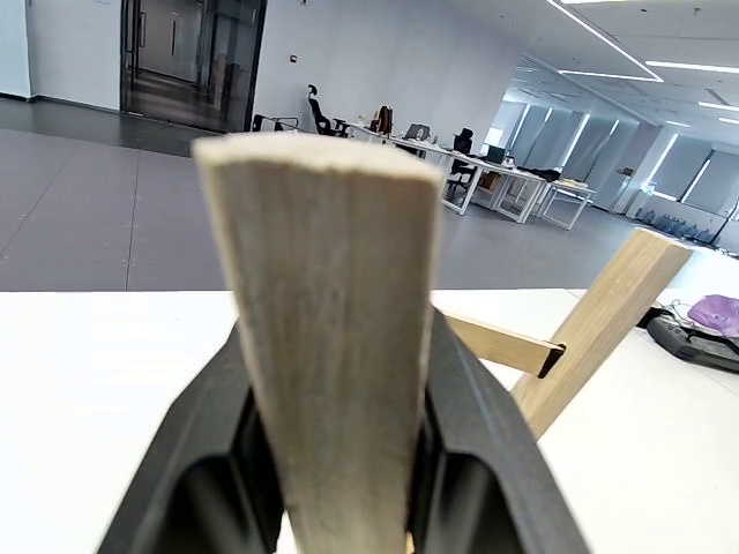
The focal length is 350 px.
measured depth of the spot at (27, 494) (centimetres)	20.8
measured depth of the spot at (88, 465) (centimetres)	23.4
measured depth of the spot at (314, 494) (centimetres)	6.6
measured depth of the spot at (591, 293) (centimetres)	21.6
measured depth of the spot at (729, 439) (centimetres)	47.2
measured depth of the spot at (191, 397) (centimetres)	6.0
